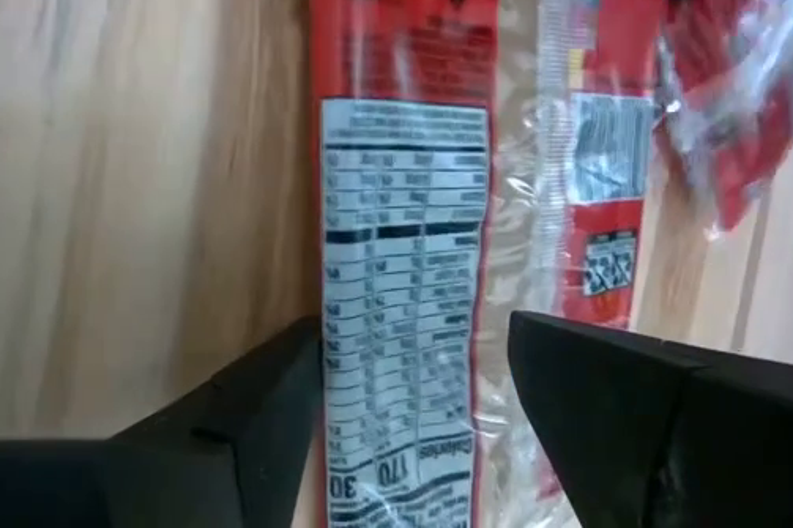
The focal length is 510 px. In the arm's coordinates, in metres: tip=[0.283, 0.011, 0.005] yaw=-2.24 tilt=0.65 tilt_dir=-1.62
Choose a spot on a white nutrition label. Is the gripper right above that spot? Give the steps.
White nutrition label: at (398, 260)
Going straight down, the gripper lands at: (410, 338)
Error right in the image ≈ -0.004 m
Error up in the image ≈ 0.017 m
Image right, in the arm's axes = (cos(yaw), sin(yaw)) = (cos(-2.24), sin(-2.24)) = (-0.620, -0.784)
Image up, in the arm's axes = (-sin(yaw), cos(yaw)) = (0.784, -0.620)
Move = error right * image right + error up * image up = -0.004 * (-0.620, -0.784) + 0.017 * (0.784, -0.620) = (0.016, -0.007) m
New position = tip + move = (0.283, 0.011) + (0.016, -0.007) = (0.299, 0.004) m
Distance to move = sqrt(0.016^2 + (-0.007)^2) = 0.017 m
Lined up (within 0.02 m)? 0.017 < 0.02, so yes
